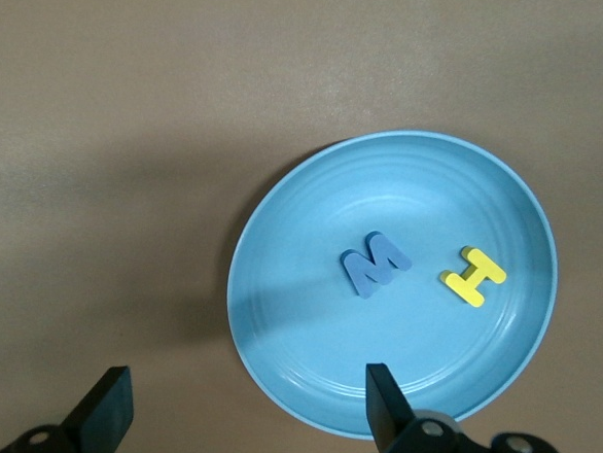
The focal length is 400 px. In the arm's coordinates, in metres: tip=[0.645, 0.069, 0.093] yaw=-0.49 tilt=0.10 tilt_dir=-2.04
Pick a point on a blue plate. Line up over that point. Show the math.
Blue plate: pixel (284, 223)
Where the gripper would land: (256, 291)
Gap right in the picture ~ 0.018 m
Gap up in the picture ~ 0.041 m
Picture right, in the arm's axes = (cos(yaw), sin(yaw)) = (cos(-0.49), sin(-0.49)) = (0.882, -0.471)
Picture up, in the arm's axes = (-sin(yaw), cos(yaw)) = (0.471, 0.882)
Move = gap right * picture right + gap up * picture up = 0.018 * (0.882, -0.471) + 0.041 * (0.471, 0.882) = (0.035, 0.028) m
Goal = tip + move = (0.645, 0.069) + (0.035, 0.028) = (0.680, 0.097) m
Length of the move = sqrt(0.035**2 + 0.028**2) = 0.045 m
Already lined up (within 0.02 m)? 0.045 >= 0.02, so no
